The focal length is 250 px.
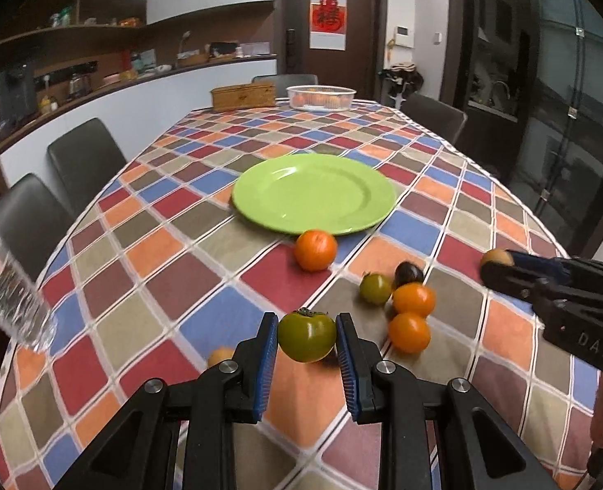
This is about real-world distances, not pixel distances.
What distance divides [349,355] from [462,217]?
0.346m

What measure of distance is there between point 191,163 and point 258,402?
0.509 metres

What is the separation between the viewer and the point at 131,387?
0.148 metres

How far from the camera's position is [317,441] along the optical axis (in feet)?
0.429

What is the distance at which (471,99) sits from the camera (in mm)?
1769

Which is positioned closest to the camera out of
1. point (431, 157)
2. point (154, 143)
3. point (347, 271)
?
point (347, 271)

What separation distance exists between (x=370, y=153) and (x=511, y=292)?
0.444 m

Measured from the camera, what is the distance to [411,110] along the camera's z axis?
31.99 inches

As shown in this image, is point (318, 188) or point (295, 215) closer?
point (295, 215)

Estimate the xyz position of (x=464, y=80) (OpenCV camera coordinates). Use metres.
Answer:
(1.266, -1.315, 1.361)

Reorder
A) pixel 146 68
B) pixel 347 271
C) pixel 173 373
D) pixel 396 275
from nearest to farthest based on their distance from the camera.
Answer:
pixel 173 373, pixel 396 275, pixel 347 271, pixel 146 68

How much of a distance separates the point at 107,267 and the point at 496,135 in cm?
278.2

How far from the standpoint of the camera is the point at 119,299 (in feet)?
0.708

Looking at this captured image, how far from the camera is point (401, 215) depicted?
32.4 cm

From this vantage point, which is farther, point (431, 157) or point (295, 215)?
point (431, 157)

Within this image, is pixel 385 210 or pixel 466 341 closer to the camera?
pixel 466 341

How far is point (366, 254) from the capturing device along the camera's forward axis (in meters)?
0.267

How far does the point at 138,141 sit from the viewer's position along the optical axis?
1.240 metres

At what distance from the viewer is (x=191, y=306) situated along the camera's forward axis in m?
0.215

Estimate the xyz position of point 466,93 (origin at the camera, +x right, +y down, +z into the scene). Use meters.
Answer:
(1.297, -1.223, 1.421)

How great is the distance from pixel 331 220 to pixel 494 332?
223 millimetres

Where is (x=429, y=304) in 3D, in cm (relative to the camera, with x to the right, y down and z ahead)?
(10.7, 4.9, 18.8)

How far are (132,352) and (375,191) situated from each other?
1.151ft
